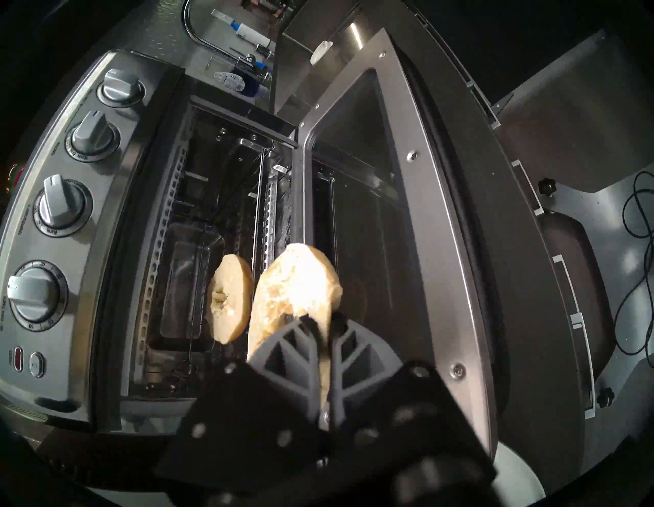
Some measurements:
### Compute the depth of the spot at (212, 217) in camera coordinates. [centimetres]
52.7cm

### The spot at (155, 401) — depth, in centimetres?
16.9cm

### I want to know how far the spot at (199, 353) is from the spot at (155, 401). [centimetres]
30.7cm

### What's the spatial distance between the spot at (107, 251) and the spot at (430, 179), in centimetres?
24.8cm

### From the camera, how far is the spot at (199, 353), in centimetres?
44.7cm

